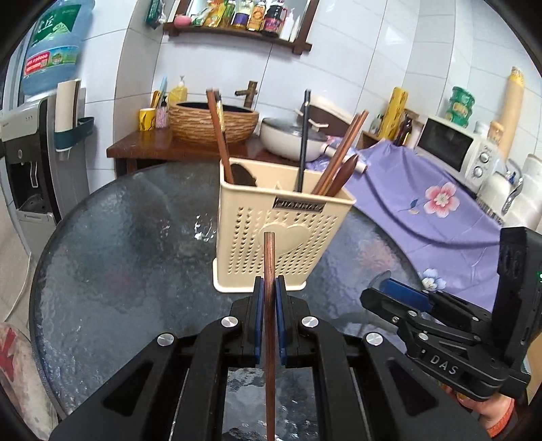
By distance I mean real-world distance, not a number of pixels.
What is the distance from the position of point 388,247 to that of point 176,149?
2.391 ft

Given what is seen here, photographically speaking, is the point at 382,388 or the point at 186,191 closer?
the point at 382,388

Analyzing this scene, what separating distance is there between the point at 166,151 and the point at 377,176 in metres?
0.838

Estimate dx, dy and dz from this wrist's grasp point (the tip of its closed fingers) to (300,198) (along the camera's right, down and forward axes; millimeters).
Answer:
(28, -63, 61)

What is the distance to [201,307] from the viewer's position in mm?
236

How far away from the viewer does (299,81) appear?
36.42 inches

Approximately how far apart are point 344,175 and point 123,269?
0.320 meters

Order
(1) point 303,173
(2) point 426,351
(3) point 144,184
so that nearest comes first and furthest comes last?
(2) point 426,351
(1) point 303,173
(3) point 144,184

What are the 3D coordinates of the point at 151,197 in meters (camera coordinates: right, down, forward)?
(-0.255, -0.066, 0.390)

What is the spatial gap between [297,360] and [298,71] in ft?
4.022

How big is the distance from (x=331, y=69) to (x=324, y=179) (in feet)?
3.570

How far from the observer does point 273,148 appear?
2.504 ft

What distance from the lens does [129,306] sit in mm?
203

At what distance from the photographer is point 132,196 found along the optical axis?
37.6 cm

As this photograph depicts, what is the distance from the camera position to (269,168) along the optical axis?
238mm

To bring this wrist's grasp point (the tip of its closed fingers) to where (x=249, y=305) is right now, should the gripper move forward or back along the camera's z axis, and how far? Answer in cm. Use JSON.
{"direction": "back", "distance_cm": 3.9}

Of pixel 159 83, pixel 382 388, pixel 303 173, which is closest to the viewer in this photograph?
pixel 382 388

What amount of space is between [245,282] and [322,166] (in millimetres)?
669

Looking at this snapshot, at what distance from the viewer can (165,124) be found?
82.6cm

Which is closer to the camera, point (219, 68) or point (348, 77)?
point (219, 68)

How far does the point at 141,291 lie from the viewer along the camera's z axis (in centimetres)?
22.5

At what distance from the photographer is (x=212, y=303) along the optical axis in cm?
24.7

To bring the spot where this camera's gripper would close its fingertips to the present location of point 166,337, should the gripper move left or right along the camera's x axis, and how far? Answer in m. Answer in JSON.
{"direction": "left", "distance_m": 0.040}

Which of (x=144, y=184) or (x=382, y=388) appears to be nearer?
(x=382, y=388)

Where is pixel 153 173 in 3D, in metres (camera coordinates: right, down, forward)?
(-0.307, -0.144, 0.473)

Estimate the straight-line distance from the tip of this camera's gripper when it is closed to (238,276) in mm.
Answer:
131

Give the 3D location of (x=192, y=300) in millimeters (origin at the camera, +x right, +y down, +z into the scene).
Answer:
(-100, 92, 241)
